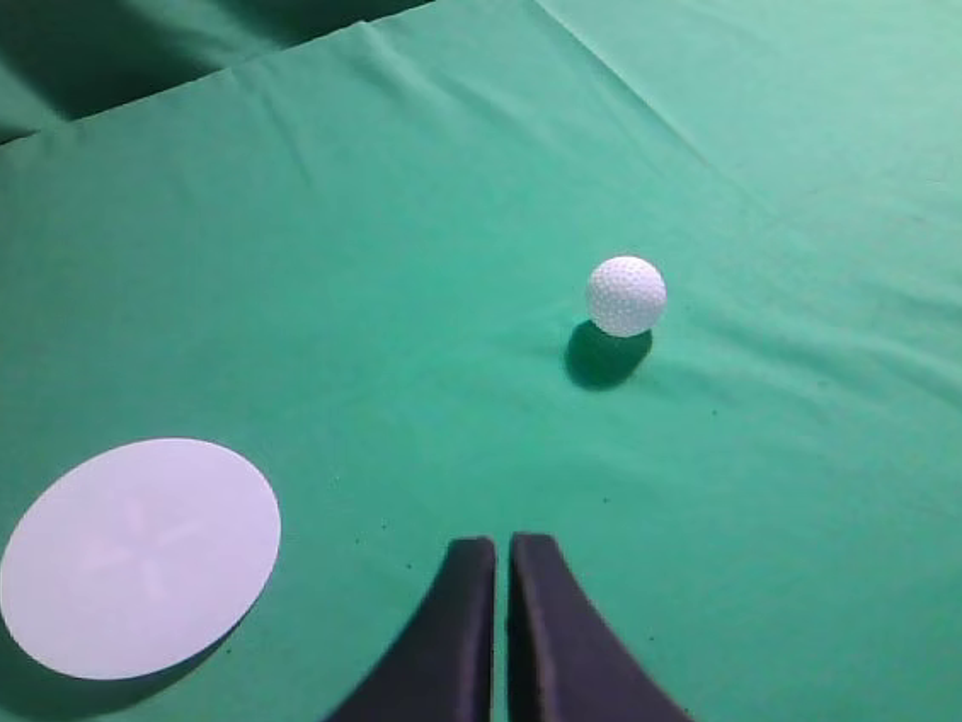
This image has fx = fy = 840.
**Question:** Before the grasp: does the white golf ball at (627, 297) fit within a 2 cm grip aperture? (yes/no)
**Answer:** No

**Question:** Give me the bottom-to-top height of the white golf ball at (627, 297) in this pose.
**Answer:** 3.8 cm

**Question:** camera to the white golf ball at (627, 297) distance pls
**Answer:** 40.2 cm

